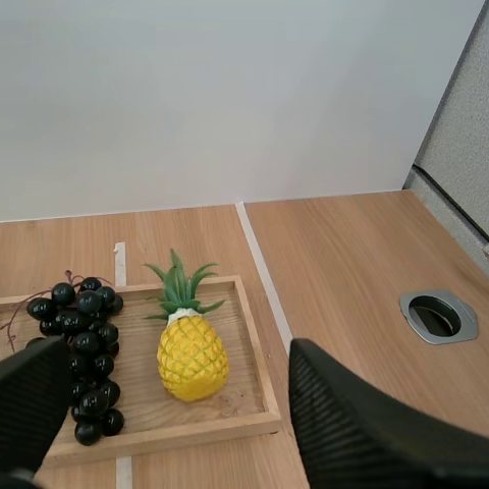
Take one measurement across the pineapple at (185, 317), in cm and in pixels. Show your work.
Real span ≈ 11.8 cm
Edge pixels: (182, 265), (192, 400)
Span in pixels = √((192 - 182)² + (400 - 265)²) = 135 px
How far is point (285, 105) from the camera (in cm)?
46.6
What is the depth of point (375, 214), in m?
0.553
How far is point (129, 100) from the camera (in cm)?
42.7
